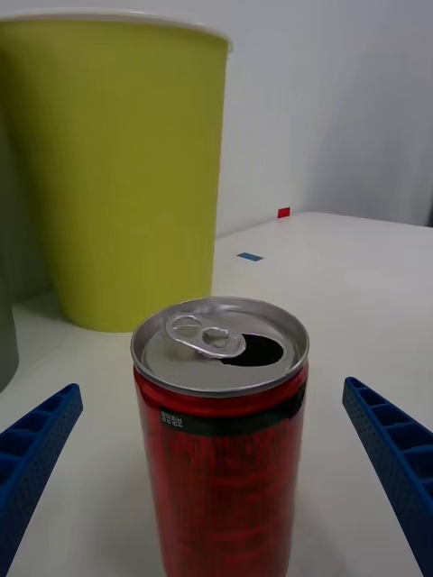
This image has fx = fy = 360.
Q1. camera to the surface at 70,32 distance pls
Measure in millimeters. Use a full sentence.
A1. Seen from the camera, the surface at 70,32 lies at a depth of 208 millimeters.

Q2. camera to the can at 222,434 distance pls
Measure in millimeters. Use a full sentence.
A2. Seen from the camera, the can at 222,434 lies at a depth of 87 millimeters.

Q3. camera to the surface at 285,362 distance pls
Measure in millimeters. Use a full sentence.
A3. Seen from the camera, the surface at 285,362 lies at a depth of 95 millimeters.

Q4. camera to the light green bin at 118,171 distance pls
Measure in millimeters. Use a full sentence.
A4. Seen from the camera, the light green bin at 118,171 lies at a depth of 254 millimeters.

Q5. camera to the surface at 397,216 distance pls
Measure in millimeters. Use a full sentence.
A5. Seen from the camera, the surface at 397,216 lies at a depth of 1132 millimeters.

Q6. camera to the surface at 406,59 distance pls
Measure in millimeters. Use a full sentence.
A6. Seen from the camera, the surface at 406,59 lies at a depth of 870 millimeters.

